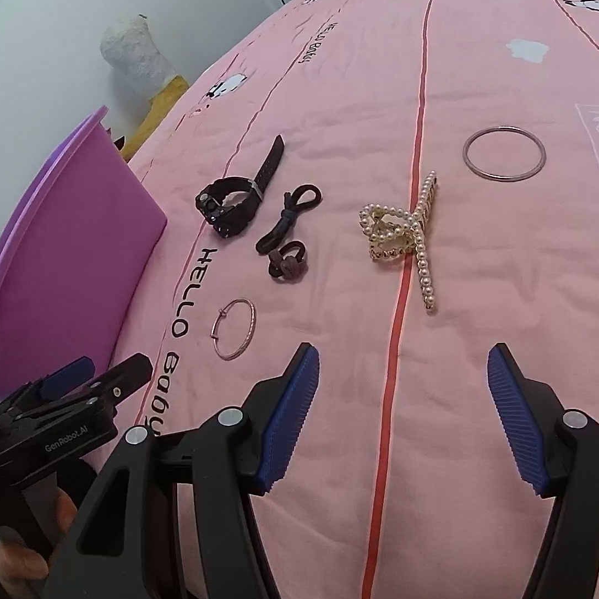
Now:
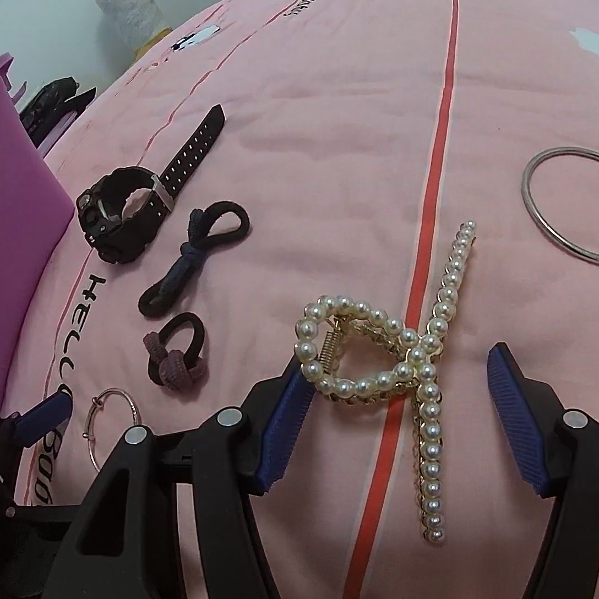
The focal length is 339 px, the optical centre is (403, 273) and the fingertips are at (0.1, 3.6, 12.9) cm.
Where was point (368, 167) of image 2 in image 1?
[382, 158]
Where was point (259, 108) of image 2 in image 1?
[306, 135]
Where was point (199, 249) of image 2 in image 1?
[293, 211]
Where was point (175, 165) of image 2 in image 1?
[261, 173]
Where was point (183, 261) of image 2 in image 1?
[285, 218]
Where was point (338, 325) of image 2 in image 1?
[377, 224]
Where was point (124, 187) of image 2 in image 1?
[224, 190]
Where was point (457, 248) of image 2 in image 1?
[426, 181]
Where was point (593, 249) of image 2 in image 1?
[503, 174]
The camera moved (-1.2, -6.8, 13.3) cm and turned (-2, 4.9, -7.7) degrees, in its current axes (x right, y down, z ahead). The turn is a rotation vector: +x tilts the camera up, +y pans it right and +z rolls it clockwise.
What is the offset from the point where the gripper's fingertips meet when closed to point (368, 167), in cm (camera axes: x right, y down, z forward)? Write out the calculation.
In image 1: (382, 158)
Lens distortion: too large to triangulate
Depth by eye ≈ 16.7 cm
Right of the camera ≈ -1.8 cm
Down from the camera ≈ -5.4 cm
From the fingertips = (right, down, depth) - fingertips = (-1.8, -5.4, 16.7) - (0.1, 3.6, 12.9) = (-1.9, -9.0, 3.8) cm
Is that point where the fingertips would close? no
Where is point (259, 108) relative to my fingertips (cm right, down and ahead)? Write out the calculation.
In image 1: (306, 135)
Lens distortion: too large to triangulate
Depth by eye ≈ 21.4 cm
Right of the camera ≈ -10.7 cm
Down from the camera ≈ -12.2 cm
From the fingertips = (right, down, depth) - fingertips = (-10.7, -12.2, 21.4) - (0.1, 3.6, 12.9) = (-10.8, -15.8, 8.5) cm
Is that point where the fingertips would close? no
